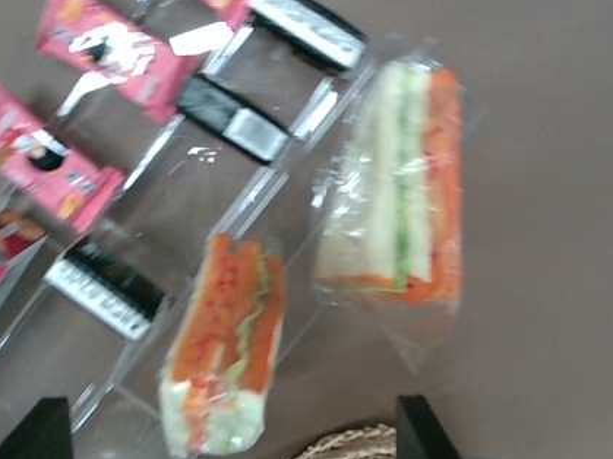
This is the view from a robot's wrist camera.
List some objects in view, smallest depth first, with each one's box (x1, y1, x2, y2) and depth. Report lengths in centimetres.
1. wrapped sandwich: [159, 234, 285, 458], 26.5 cm
2. wrapped sandwich: [315, 58, 461, 304], 27.6 cm

